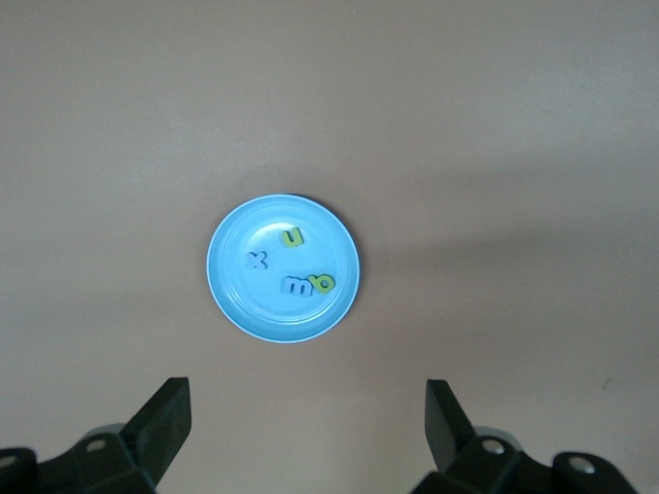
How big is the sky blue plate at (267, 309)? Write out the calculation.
Physical span ≈ 20.1 cm
Edge pixels: (206, 269), (359, 269)
Span in the image = 359 - 206 = 153 px
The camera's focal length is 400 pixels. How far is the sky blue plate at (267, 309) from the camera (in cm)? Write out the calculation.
Depth = focal length * physical span / span in the image = 400 * 20.1 / 153 = 52.5 cm
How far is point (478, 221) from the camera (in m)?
0.519
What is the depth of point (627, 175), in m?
0.499
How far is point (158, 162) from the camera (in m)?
0.521
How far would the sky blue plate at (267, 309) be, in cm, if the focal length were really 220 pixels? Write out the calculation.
Depth = focal length * physical span / span in the image = 220 * 20.1 / 153 = 28.9 cm
